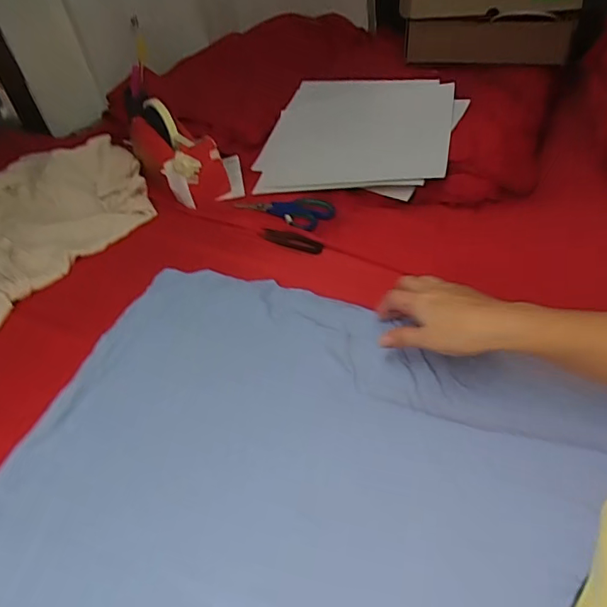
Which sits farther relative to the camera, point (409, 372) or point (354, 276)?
point (354, 276)

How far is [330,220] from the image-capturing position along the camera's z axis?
71.4 cm

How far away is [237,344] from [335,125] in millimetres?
567

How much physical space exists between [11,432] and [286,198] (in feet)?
1.542

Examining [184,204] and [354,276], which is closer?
[354,276]

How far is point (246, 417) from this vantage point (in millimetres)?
487

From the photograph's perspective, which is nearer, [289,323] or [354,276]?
[289,323]

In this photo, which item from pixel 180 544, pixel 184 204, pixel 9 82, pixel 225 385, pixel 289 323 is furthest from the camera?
pixel 9 82

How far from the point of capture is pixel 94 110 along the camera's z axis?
1.123 meters

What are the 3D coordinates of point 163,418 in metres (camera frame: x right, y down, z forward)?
(-0.138, 0.113, 0.490)

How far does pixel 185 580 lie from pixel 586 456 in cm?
34.7

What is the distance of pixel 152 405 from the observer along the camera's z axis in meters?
0.498

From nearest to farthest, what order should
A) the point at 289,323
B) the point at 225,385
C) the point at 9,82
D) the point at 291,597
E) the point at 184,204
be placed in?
the point at 291,597
the point at 225,385
the point at 289,323
the point at 184,204
the point at 9,82

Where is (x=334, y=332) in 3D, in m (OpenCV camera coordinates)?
(0.034, 0.032, 0.548)

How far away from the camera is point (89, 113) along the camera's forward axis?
1123 mm

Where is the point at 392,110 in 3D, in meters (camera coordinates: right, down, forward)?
(0.156, -0.338, 0.874)

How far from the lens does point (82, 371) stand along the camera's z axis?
0.531 meters

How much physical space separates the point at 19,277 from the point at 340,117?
0.606 m

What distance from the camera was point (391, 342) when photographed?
49.2 centimetres

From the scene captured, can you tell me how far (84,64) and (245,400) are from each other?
916 millimetres

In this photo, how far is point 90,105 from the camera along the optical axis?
1112 millimetres

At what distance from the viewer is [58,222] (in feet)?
2.481

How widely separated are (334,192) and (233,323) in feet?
0.925
